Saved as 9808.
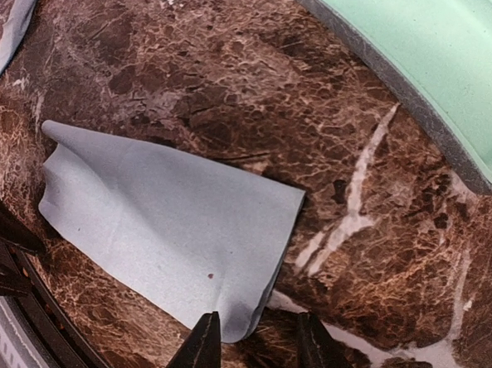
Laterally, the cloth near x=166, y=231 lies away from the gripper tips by 3.8 cm left.
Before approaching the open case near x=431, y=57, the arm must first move 6.7 cm right and 9.2 cm up.
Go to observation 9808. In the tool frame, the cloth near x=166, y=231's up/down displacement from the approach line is 2.1 cm up.
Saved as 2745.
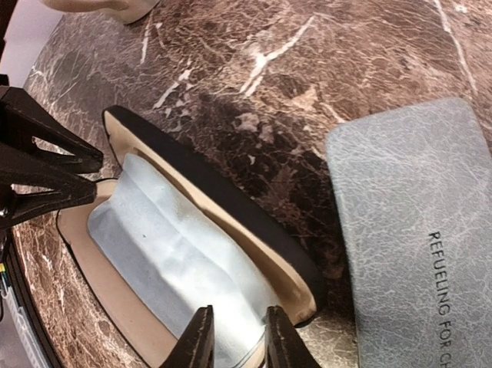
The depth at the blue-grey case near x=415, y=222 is 7.6 cm.
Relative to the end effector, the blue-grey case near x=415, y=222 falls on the right.
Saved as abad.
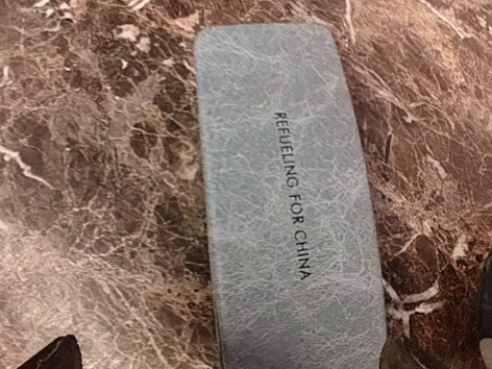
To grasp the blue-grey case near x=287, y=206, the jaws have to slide right.
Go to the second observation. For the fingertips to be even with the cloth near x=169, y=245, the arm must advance 5.2 cm.
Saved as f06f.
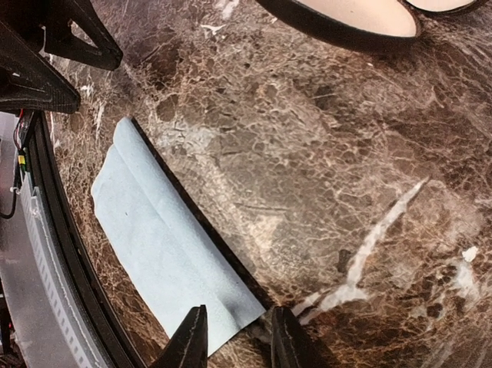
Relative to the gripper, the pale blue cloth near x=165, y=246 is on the left.
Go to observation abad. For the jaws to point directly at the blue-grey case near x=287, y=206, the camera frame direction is up.
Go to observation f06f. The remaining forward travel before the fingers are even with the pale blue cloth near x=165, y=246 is 4.0 cm.
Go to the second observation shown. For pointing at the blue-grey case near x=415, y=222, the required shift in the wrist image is up.
